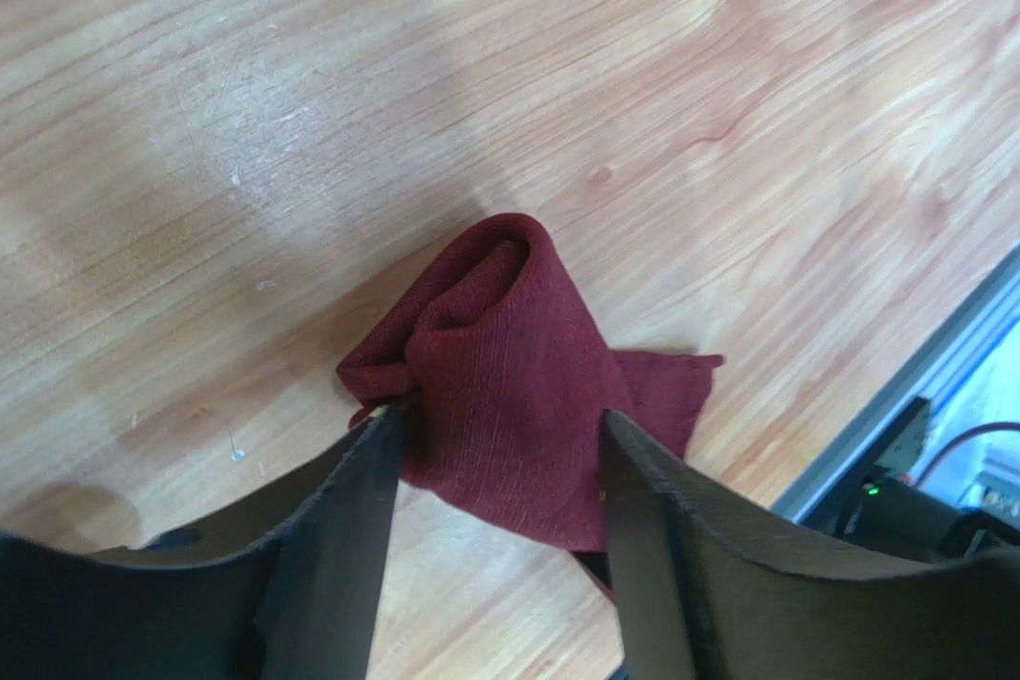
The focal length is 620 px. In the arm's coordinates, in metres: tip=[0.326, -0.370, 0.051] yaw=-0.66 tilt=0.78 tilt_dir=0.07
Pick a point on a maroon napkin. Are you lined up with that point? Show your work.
Maroon napkin: at (487, 355)
Where the gripper would land if lowered straight down: (490, 417)
Error right in the picture ≈ 0.000 m
Error up in the picture ≈ 0.016 m
Picture right, in the arm's axes = (cos(yaw), sin(yaw)) = (cos(-0.66), sin(-0.66)) = (0.790, -0.613)
Picture up, in the arm's axes = (-sin(yaw), cos(yaw)) = (0.613, 0.790)
Move = error right × picture right + error up × picture up = 0.000 × (0.790, -0.613) + 0.016 × (0.613, 0.790) = (0.010, 0.013) m
New position = tip + move = (0.326, -0.370) + (0.010, 0.013) = (0.336, -0.357) m
Length of the move = √(0.010² + 0.013²) = 0.016 m
Lined up (within 0.02 m)? 0.016 < 0.02, so yes
